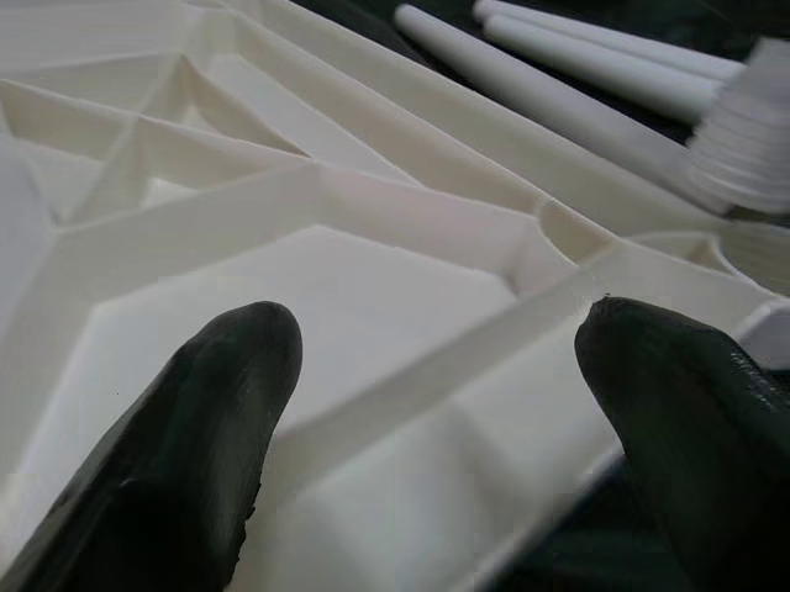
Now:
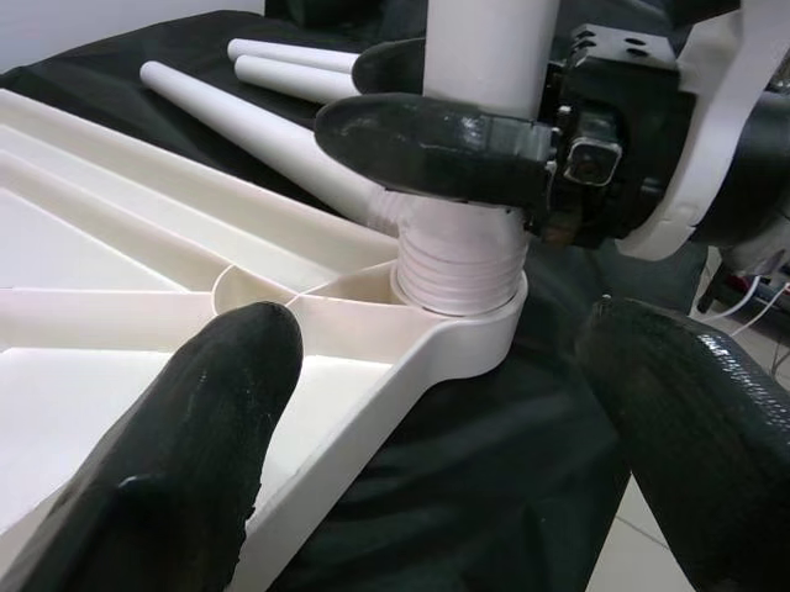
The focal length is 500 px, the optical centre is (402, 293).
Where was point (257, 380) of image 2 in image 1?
on the gripper
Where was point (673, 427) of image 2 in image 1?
on the gripper
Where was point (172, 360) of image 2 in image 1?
on the gripper
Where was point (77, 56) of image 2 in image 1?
out of view
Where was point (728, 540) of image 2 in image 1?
on the gripper
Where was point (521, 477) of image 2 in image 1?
out of view
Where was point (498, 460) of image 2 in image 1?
out of view
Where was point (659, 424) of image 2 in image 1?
on the gripper
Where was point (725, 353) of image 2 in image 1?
on the gripper
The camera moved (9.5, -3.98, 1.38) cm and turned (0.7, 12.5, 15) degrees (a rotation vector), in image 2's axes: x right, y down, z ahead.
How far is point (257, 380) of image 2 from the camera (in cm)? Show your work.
In image 1: it moves with the camera, so can't triangulate
Estimated depth ≈ 7.8 cm
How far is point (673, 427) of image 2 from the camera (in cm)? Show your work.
In image 1: it moves with the camera, so can't triangulate
Estimated depth ≈ 7.1 cm
